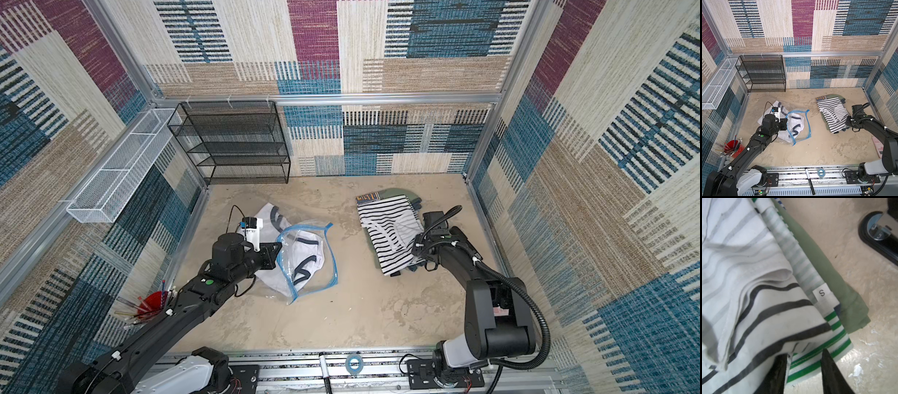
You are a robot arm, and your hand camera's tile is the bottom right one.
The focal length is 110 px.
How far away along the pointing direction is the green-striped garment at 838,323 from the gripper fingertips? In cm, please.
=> 2.2 centimetres or so.
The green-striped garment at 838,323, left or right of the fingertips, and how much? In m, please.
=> Estimate: 0.032 metres right.
